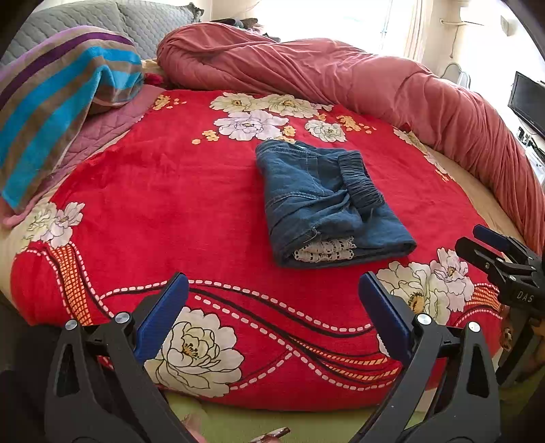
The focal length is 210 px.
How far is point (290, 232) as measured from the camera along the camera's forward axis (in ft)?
0.598

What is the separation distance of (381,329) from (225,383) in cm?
12.7

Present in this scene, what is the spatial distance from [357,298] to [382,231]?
0.304ft

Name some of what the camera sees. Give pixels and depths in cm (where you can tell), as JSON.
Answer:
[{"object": "long rolled pink comforter", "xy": [341, 78], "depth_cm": 53.7}, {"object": "striped towel", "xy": [58, 99]}, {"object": "pants", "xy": [327, 201], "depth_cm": 20.4}, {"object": "dark screen", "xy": [528, 99]}, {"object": "red floral blanket", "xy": [164, 191], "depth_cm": 26.3}]

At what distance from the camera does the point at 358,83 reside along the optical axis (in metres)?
0.533

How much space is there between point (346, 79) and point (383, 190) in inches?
17.63

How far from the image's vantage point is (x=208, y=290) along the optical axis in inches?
6.90

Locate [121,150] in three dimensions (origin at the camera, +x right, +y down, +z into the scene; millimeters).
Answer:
(-286, -128, 310)

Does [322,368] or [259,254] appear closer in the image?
[322,368]

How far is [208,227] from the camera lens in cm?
22.8

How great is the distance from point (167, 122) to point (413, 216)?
0.545 meters

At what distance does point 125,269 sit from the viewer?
6.75 inches

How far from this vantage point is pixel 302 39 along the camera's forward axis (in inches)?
23.68

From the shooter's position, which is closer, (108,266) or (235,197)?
(108,266)

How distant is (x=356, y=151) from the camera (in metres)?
0.259

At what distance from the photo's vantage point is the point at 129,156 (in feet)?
1.010

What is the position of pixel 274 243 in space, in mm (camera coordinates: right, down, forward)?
(2, 23, 191)

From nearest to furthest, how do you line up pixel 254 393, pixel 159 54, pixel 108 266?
1. pixel 254 393
2. pixel 108 266
3. pixel 159 54
